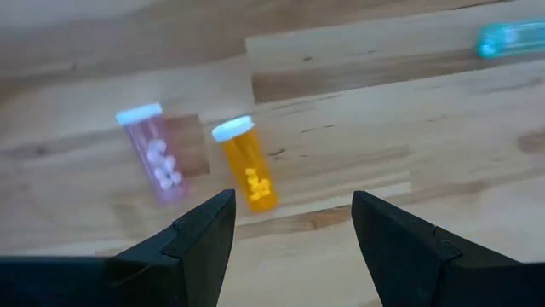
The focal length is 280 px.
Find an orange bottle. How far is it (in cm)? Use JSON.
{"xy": [247, 164], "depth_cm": 19.6}
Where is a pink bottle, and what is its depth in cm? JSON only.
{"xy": [155, 157], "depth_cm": 19.1}
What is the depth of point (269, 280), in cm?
23.5
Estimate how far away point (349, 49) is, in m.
0.20
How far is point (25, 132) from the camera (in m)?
0.19
